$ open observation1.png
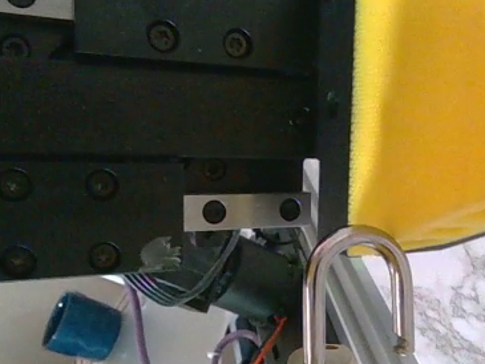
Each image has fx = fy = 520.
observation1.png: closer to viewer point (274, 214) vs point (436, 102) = Point (436, 102).
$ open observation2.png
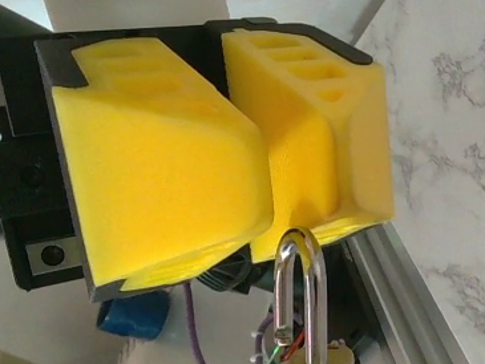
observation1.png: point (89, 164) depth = 4.3in.
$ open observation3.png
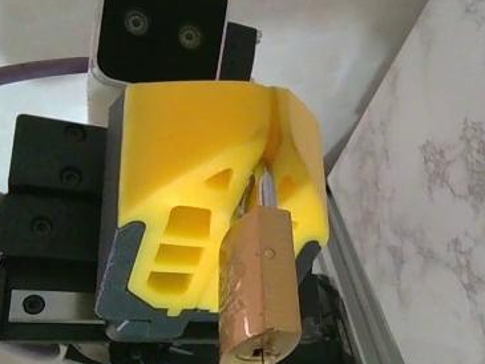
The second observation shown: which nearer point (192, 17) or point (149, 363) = Point (192, 17).
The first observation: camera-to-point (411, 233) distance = 3.4in.
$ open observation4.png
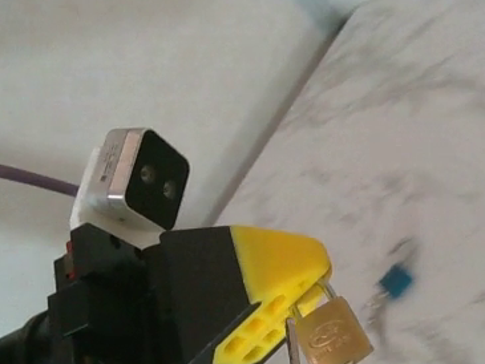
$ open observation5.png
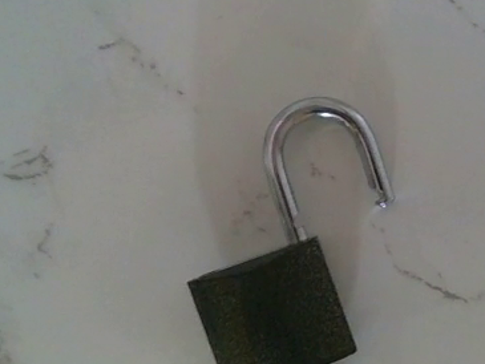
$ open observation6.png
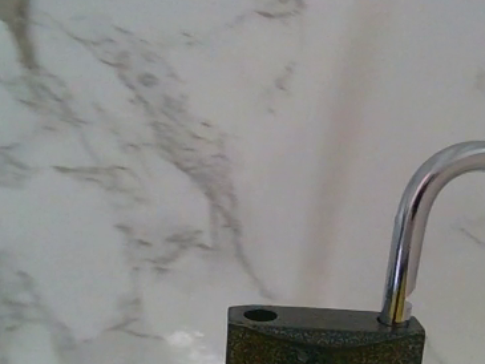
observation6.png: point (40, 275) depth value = 6.8in.
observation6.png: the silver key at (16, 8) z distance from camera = 7.0in.
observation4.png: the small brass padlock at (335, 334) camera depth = 7.6in.
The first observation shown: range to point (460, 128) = 2.9in.
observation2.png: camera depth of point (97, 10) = 6.1in.
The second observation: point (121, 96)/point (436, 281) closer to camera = Point (121, 96).
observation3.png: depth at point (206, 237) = 4.8in.
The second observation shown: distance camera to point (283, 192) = 4.3in.
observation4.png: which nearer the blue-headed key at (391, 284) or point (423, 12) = The blue-headed key at (391, 284).
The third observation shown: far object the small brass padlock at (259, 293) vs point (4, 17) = Point (4, 17).
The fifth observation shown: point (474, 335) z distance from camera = 4.6in.
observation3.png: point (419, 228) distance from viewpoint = 15.4in.
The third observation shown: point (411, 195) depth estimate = 16.6in.
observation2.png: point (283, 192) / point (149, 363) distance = 29.5in.
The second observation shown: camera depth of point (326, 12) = 25.7in.
